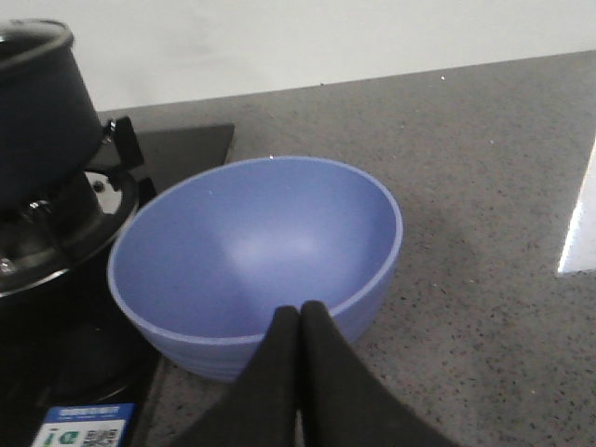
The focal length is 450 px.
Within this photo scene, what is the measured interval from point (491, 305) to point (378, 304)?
9.4 centimetres

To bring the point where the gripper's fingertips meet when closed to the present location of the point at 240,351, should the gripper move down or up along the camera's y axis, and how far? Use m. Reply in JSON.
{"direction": "down", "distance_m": 0.022}

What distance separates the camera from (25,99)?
285 mm

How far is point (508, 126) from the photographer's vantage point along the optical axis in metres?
0.440

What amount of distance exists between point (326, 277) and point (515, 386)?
118 millimetres

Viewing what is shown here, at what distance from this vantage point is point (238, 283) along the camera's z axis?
0.294 meters

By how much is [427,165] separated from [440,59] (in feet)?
0.829

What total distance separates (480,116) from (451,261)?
22.3 cm

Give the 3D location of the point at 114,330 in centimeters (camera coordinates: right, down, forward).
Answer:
(-11.6, 7.2, 28.4)

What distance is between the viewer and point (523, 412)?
0.214 m

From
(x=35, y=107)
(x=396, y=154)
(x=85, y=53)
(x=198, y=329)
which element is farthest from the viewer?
(x=85, y=53)

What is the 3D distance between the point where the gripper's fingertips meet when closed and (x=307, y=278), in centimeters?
17.7

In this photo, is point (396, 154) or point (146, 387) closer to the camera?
point (146, 387)

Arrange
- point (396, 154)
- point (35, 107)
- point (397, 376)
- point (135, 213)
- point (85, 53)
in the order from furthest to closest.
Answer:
point (85, 53) > point (396, 154) > point (135, 213) > point (35, 107) > point (397, 376)

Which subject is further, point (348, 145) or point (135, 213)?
point (348, 145)

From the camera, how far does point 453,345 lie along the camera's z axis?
0.813 feet

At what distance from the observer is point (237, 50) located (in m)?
0.570

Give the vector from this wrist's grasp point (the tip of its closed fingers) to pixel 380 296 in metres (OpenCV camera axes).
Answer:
(0.035, 0.005, 0.087)

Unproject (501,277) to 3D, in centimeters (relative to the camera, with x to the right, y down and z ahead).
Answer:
(12.4, 4.0, 28.4)

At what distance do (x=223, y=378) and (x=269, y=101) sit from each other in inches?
16.48

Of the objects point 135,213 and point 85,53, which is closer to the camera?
point 135,213

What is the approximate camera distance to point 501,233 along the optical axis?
0.317 m

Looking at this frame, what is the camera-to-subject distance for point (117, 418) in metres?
0.230

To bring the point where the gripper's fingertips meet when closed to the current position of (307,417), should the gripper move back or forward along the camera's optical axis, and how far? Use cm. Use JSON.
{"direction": "back", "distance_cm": 2.3}

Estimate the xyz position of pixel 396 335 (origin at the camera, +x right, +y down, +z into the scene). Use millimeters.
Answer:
(53, 69, 258)

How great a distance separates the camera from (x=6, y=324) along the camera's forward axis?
0.299m

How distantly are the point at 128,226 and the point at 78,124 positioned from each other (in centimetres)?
12.3
